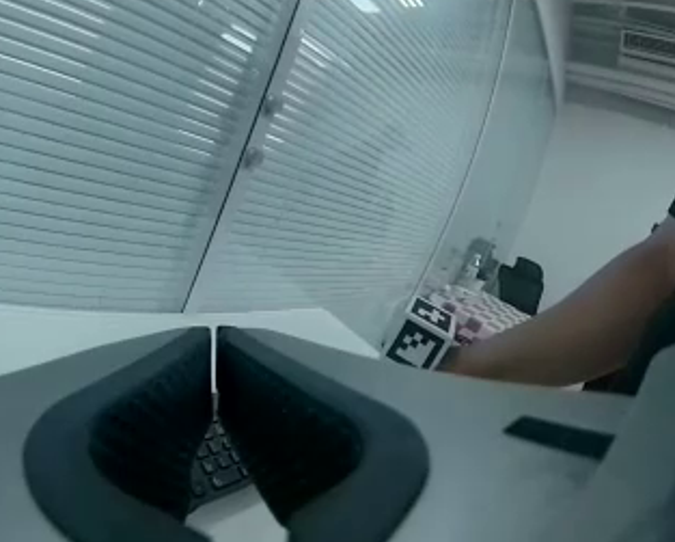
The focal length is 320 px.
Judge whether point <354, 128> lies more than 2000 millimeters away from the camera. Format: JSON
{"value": false}

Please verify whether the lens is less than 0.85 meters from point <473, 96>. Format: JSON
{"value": false}

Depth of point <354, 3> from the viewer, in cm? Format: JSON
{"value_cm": 60}

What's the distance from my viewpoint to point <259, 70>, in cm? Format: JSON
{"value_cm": 51}

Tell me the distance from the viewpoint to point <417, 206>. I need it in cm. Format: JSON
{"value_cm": 131}

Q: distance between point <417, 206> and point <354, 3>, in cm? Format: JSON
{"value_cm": 82}

